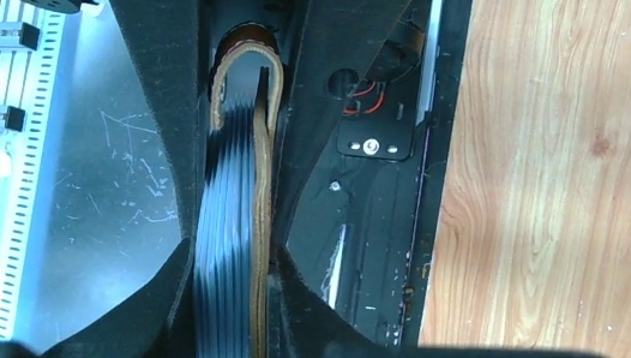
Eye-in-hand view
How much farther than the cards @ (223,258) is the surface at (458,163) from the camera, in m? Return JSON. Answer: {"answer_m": 0.352}
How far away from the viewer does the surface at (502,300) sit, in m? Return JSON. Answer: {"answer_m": 0.451}
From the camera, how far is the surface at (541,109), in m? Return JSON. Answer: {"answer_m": 0.459}
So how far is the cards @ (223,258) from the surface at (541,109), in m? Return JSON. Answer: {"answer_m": 0.405}
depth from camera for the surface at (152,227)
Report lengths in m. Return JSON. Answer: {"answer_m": 0.556}
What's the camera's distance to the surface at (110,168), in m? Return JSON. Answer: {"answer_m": 0.585}
